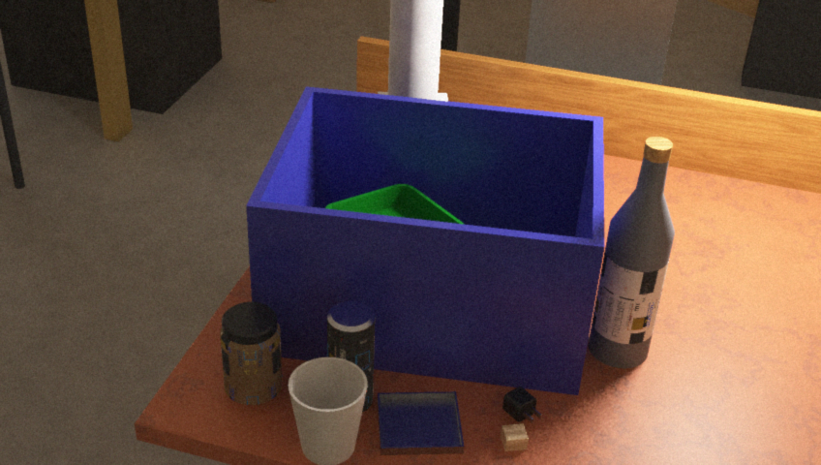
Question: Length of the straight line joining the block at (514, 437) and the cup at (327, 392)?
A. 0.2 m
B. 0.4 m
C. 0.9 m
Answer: A.

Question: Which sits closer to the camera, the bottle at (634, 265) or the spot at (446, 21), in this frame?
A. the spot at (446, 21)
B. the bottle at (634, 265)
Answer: B.

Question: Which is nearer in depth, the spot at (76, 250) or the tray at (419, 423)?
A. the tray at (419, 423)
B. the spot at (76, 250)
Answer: A.

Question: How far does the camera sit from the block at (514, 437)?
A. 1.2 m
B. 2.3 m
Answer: A.

